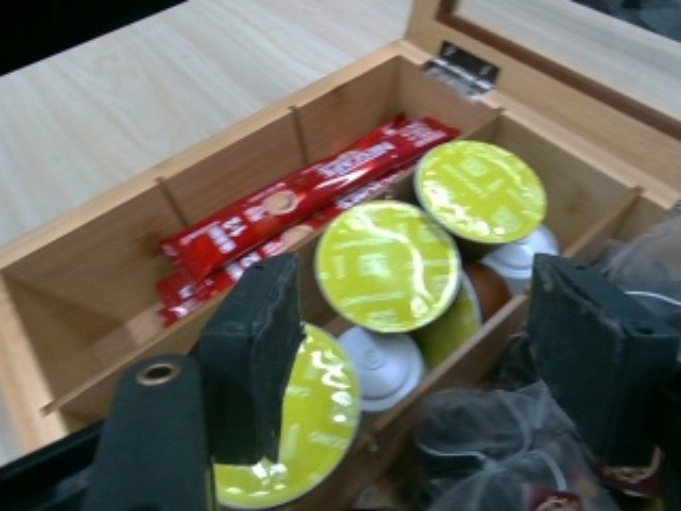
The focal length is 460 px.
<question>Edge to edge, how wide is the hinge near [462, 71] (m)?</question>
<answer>About 0.020 m across.</answer>
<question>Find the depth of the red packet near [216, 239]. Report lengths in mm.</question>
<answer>199 mm, roughly.</answer>
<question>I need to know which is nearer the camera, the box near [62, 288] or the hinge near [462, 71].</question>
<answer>Going with the box.</answer>
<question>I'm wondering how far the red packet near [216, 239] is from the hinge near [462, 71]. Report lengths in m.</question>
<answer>It's about 0.146 m.</answer>
